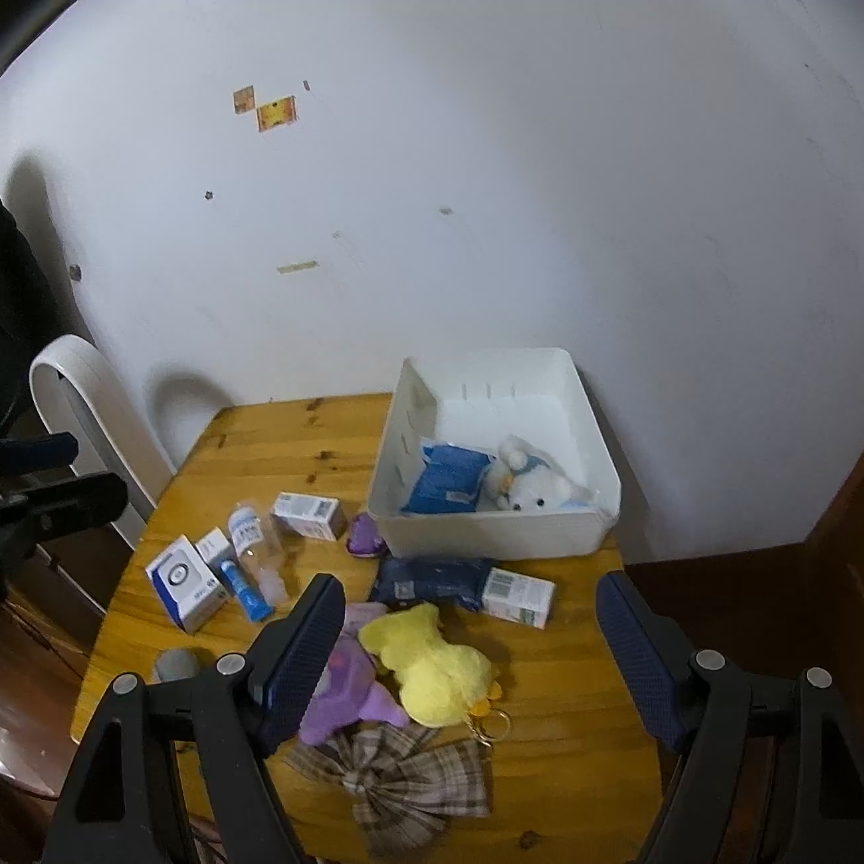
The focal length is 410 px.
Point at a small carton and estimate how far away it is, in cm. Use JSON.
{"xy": [317, 517], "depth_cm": 43.7}
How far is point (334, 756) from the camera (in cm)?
25.9
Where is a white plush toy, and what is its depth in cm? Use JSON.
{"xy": [520, 481], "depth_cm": 42.7}
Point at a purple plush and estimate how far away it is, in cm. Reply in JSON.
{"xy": [346, 697], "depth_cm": 27.5}
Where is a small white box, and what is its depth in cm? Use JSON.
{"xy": [191, 592], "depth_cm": 36.5}
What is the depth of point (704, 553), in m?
1.064
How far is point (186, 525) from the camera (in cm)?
47.4
